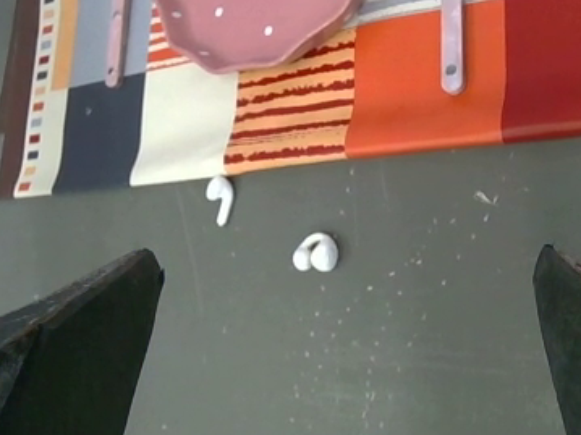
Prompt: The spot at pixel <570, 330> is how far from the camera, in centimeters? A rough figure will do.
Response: 12 centimeters

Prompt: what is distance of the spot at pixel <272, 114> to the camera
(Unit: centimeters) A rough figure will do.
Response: 40 centimeters

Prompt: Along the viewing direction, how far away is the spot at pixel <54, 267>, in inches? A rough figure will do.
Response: 20 inches

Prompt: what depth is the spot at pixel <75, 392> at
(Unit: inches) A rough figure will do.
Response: 4 inches

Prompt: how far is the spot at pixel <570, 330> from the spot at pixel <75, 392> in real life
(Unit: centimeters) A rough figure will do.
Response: 9 centimeters

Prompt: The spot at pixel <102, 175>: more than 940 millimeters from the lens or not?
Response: No

